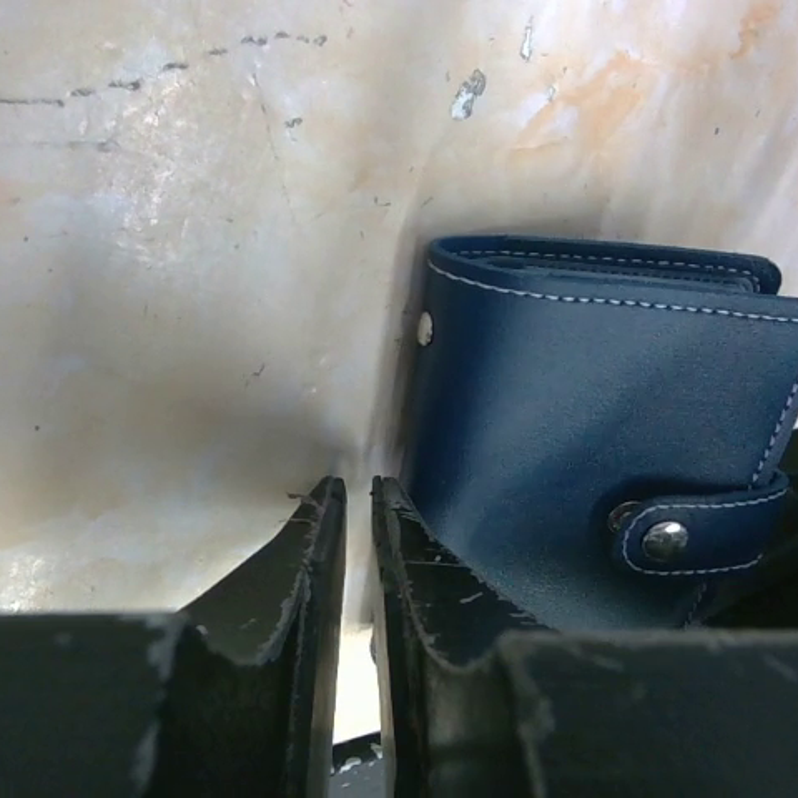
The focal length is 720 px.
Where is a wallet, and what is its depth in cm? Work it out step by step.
Location: (617, 361)
Opposite edges: (406, 410), (778, 458)
Apparent span = √((778 - 406)² + (458 - 410)²) = 375 px
Actual span ≈ 7.5 cm
Distance = focal length · actual span / apparent span = 720 · 7.5 / 375 = 14.4 cm
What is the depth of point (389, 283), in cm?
13.4
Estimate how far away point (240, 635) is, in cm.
7.8
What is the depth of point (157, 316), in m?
0.110
